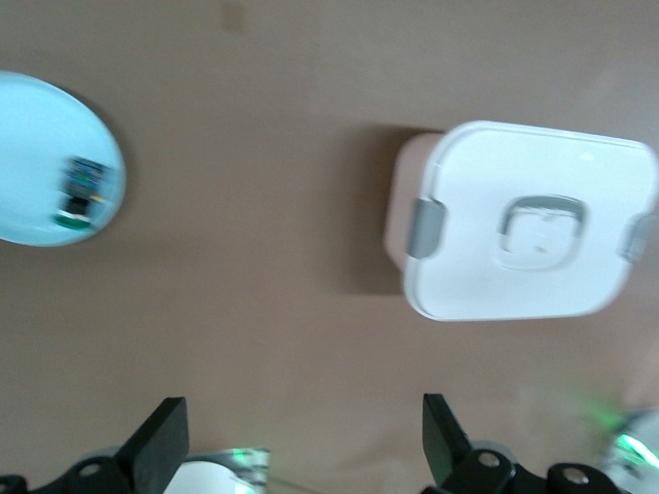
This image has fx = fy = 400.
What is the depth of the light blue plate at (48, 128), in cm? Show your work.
Real size: about 17.1 cm
Edge pixels: (62, 92), (62, 244)
Size in pixels = 244 - 92 = 152 px
Depth = focal length * real size / size in pixels = 400 * 17.1 / 152 = 45.0 cm
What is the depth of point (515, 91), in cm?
56.8
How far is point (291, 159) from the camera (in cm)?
52.1
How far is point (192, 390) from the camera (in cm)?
60.4
